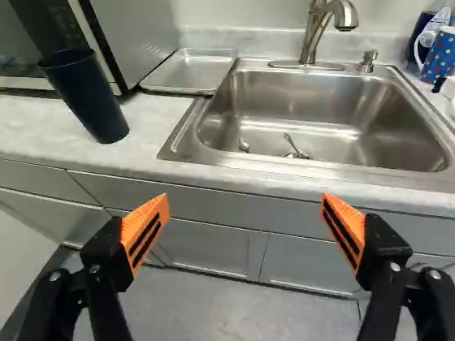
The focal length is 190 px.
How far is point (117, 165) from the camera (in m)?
0.38
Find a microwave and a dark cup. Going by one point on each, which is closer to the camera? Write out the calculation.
Microwave: at (45, 3), depth ≈ 36.2 cm
Dark cup: at (74, 72), depth ≈ 30.4 cm
Compare the depths: 30.4 < 36.2
Closer to the camera: dark cup
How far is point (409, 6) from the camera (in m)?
0.59
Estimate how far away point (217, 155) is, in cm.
39.1
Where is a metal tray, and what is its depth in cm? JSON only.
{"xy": [192, 71], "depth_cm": 65.8}
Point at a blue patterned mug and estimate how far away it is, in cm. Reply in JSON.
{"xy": [452, 41], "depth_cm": 49.0}
